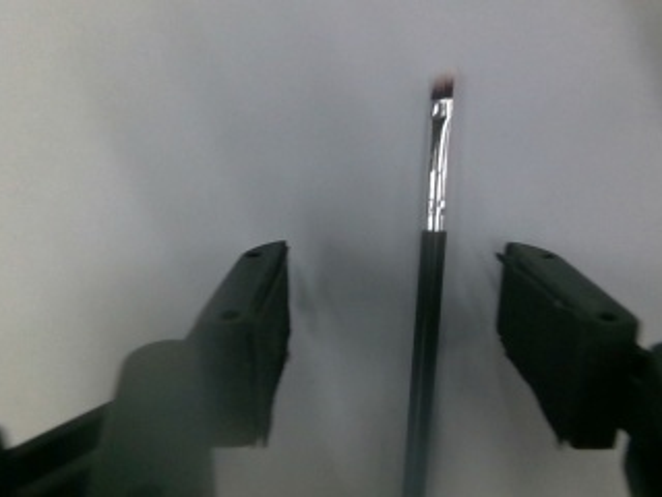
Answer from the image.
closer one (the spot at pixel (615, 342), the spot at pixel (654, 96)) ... the spot at pixel (615, 342)
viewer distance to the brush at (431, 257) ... 0.107 m
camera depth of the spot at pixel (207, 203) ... 0.115 m
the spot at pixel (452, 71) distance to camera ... 0.104 m
